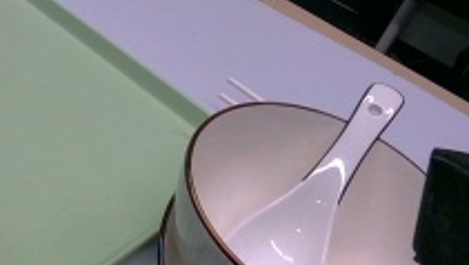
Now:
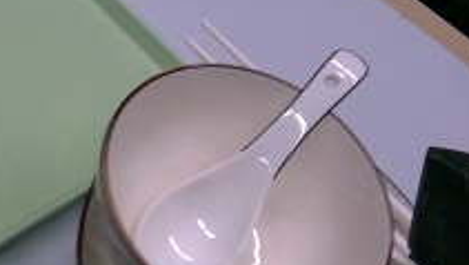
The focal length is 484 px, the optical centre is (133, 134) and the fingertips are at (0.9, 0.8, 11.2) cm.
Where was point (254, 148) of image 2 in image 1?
[314, 176]
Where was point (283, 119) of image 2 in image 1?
[336, 147]
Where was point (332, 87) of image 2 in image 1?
[376, 116]
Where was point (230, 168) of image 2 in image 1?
[295, 197]
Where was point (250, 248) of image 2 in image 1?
out of view
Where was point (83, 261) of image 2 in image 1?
out of view
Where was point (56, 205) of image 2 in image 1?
[119, 256]
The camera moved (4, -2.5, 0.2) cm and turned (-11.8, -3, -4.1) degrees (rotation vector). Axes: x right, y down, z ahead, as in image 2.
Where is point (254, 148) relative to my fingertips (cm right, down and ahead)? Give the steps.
In image 1: (314, 176)
Lens distortion: small
With the camera's turn undone = (314, 176) rotated by (11.8, 3, 4.1) degrees = (344, 90)
Shift in x = 344 - 254 = 90 px
Pixels from centre = 344 - 133 = 211 px
Depth = (focal length * move right - pixels from centre * move ahead) / shift = (484 * 4 - 211 * 0.2) / 90 = (1936 - 42.2) / 90 = 1893.8 / 90 = 21.0 cm
Right of the camera = (x - centre x) * depth / focal length = (254 - 133) * 21.0 / 484 = 5.2 cm
Down from the camera = (y - centre y) * depth / focal length = (148 - 134) * 21.0 / 484 = 0.6 cm
From the fingertips = (right, down, depth) - fingertips = (5.2, 0.6, 21.0) - (0.9, 0.8, 11.2) = (4.3, -0.2, 9.8) cm
If I closed now, would that point be between the fingertips? no
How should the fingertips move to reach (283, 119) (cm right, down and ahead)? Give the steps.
In image 1: (336, 147)
Lens distortion: small
With the camera's turn undone = (336, 147) rotated by (11.8, 3, 4.1) degrees = (372, 62)
Shift in x = 372 - 283 = 89 px
Pixels from centre = 372 - 133 = 239 px
Depth = (focal length * move right - pixels from centre * move ahead) / shift = (484 * 4 - 239 * 0.2) / 89 = (1936 - 47.8) / 89 = 1888.2 / 89 = 21.2 cm
Right of the camera = (x - centre x) * depth / focal length = (283 - 133) * 21.2 / 484 = 6.6 cm
Down from the camera = (y - centre y) * depth / focal length = (119 - 134) * 21.2 / 484 = -0.7 cm
From the fingertips = (right, down, depth) - fingertips = (6.6, -0.7, 21.2) - (0.9, 0.8, 11.2) = (5.7, -1.5, 10.0) cm
If I closed now, would that point be between the fingertips? no
